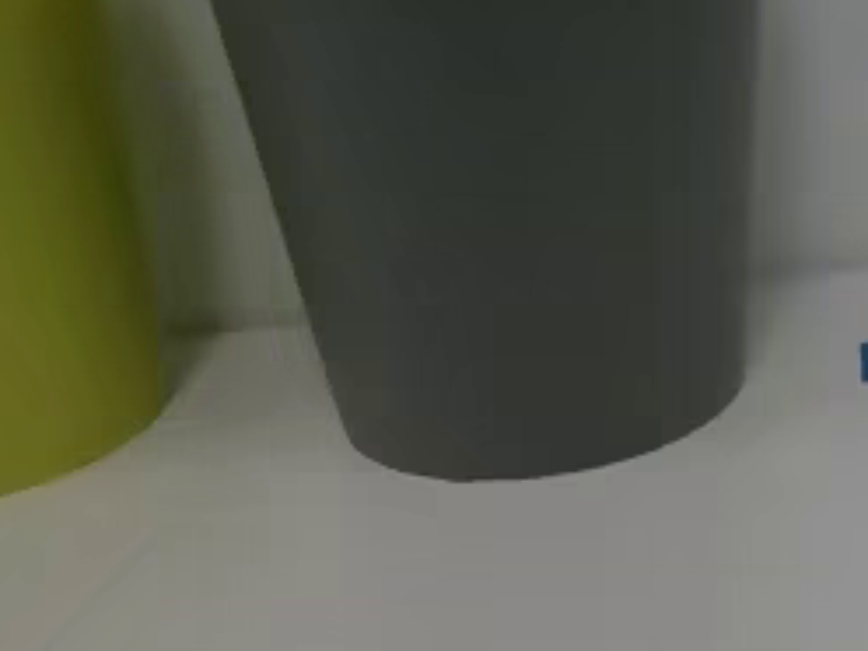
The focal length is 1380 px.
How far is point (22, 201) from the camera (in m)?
0.52
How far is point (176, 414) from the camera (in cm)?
60.2
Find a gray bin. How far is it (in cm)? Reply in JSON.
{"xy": [498, 75], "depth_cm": 41.1}
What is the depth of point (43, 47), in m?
0.50
